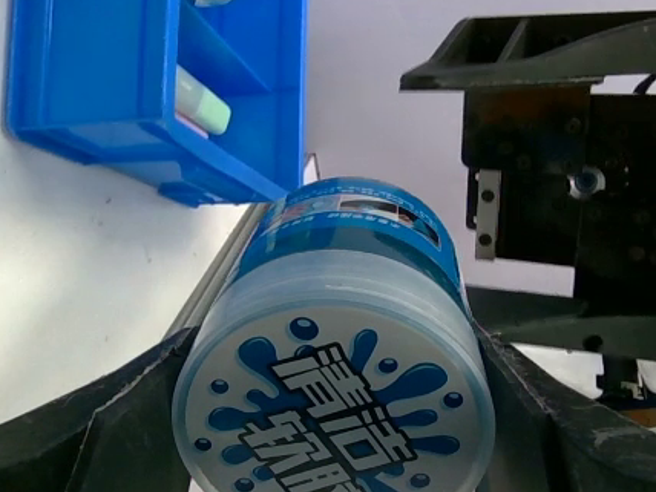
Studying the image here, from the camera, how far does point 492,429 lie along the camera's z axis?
0.113m

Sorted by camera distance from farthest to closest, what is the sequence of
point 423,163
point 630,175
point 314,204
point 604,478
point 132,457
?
point 423,163, point 630,175, point 314,204, point 132,457, point 604,478

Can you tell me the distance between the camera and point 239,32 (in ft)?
1.513

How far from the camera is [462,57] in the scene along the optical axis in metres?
0.226

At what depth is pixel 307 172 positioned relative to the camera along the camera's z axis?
759 millimetres

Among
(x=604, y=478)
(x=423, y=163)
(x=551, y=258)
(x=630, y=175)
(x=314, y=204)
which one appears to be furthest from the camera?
(x=423, y=163)

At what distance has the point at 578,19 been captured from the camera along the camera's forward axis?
0.723ft

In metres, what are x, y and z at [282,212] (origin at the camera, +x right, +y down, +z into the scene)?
(-0.011, -0.008, 0.148)

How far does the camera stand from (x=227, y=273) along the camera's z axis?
1.708 feet

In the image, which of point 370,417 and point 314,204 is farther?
point 314,204

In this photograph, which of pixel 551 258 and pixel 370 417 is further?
pixel 551 258

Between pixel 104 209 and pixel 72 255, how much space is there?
0.040 m

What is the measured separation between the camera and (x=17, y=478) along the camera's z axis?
67mm

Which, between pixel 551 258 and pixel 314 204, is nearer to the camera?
pixel 314 204

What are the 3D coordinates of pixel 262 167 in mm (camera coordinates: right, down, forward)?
(-47, -57, 448)

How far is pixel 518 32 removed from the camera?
0.218 m

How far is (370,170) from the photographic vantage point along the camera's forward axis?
2.562 ft

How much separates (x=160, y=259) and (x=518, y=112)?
0.267m

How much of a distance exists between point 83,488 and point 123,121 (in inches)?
8.45

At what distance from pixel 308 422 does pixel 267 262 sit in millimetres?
33

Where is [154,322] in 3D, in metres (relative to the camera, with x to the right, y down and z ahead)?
(-0.115, 0.051, 0.406)

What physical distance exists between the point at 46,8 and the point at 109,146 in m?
0.066

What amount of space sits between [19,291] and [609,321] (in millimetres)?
263
